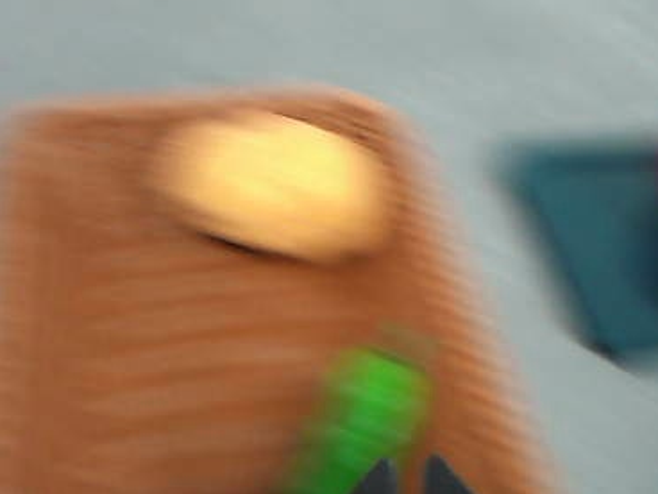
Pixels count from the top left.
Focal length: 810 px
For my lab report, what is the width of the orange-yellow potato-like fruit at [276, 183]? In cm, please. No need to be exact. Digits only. 6
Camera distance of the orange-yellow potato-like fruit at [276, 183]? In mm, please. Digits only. 370
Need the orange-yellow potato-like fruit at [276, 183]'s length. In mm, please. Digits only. 120
